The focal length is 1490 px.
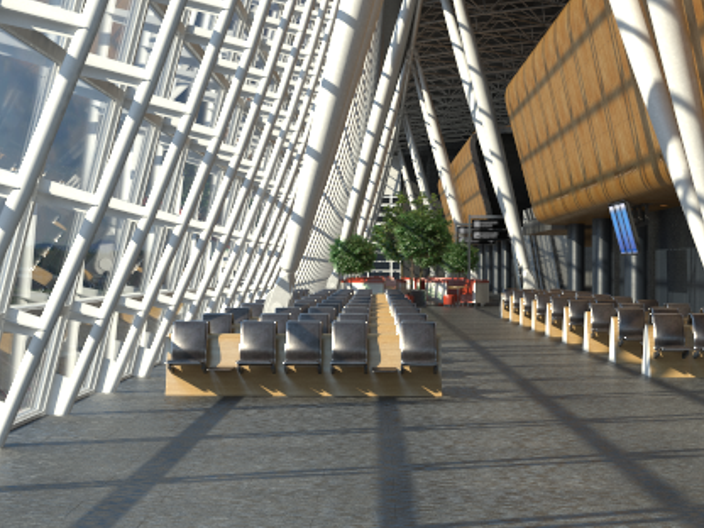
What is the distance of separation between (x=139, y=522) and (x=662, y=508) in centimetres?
325

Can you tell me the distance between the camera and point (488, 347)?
2811 centimetres

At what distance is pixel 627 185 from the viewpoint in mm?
34293

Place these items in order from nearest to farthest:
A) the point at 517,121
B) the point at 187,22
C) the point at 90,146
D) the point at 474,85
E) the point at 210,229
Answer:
the point at 90,146 → the point at 187,22 → the point at 210,229 → the point at 517,121 → the point at 474,85

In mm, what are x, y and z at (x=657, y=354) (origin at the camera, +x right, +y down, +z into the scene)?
(4153, 1236, 20468)

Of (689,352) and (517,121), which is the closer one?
(689,352)

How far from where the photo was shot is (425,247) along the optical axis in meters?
57.4

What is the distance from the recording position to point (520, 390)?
1841 cm

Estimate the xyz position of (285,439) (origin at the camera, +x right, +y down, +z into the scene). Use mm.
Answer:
(-589, 1538, 13069)

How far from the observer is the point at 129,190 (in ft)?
56.4

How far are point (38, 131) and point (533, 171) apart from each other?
4213 centimetres

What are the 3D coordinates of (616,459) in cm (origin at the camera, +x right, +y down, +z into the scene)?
(208, 154, 1179)

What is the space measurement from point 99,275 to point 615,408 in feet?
19.2

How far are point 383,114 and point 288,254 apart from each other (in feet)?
106

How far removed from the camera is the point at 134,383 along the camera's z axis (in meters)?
19.3

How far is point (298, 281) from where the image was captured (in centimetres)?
5284

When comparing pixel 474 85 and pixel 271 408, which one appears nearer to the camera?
pixel 271 408

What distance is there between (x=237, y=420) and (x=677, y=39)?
12650mm

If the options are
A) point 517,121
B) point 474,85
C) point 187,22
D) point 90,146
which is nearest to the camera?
point 90,146

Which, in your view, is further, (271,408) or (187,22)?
(187,22)

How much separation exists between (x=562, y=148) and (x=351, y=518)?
114 feet

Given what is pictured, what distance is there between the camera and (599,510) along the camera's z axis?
9.31m

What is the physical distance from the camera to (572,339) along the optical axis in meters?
29.7
